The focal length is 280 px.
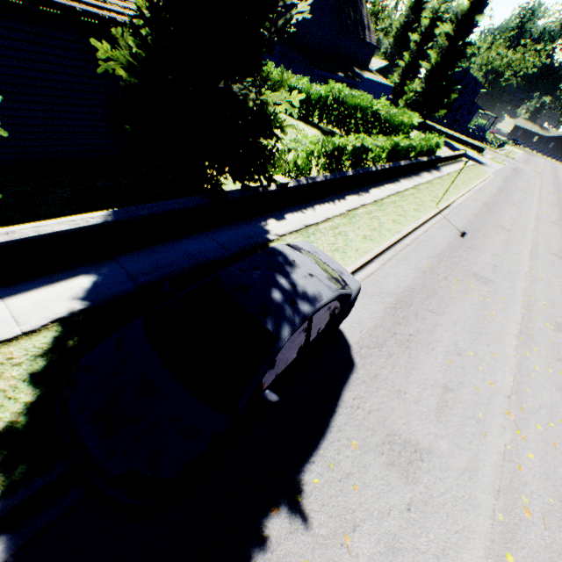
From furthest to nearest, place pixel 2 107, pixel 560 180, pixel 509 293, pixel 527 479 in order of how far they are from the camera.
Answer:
pixel 560 180, pixel 509 293, pixel 2 107, pixel 527 479

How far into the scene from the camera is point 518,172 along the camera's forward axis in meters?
36.0

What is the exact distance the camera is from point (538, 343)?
7902 millimetres

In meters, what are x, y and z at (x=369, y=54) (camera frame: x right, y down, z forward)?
(12.70, -32.54, 40.44)

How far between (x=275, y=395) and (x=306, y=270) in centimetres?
200

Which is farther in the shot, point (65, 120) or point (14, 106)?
point (65, 120)

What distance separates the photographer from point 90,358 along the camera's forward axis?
321 centimetres

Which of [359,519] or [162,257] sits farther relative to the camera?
[162,257]

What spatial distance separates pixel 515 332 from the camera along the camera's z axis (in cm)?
801

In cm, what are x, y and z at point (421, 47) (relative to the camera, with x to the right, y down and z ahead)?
(2571, -4252, 5125)

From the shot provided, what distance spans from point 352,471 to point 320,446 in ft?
1.77

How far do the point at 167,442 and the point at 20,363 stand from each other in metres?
2.60

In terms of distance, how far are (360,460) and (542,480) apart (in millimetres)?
3405

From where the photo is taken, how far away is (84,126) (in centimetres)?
766

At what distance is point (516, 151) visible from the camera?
64438mm

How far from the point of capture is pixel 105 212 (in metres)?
5.46

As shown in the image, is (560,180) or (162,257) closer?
(162,257)

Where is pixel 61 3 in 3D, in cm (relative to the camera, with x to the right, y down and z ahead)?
(-460, -583, 590)

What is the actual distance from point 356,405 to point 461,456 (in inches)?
74.7

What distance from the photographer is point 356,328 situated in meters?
6.30

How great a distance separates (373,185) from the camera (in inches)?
559

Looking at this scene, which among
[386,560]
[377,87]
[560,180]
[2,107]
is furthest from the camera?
[560,180]

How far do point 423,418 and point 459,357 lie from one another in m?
2.27
